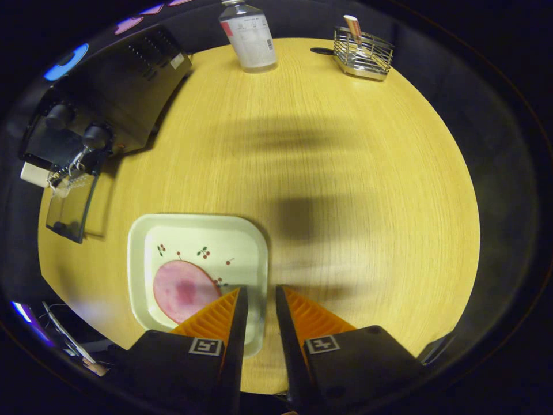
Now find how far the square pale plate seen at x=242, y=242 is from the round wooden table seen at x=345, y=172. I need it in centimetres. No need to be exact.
12 cm.
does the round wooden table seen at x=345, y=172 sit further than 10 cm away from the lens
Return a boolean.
True
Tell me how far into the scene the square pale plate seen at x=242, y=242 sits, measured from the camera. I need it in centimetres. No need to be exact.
16 cm.
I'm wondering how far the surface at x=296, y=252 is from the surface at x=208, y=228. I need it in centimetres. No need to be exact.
8 cm.
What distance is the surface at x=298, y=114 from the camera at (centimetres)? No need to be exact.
19 cm.
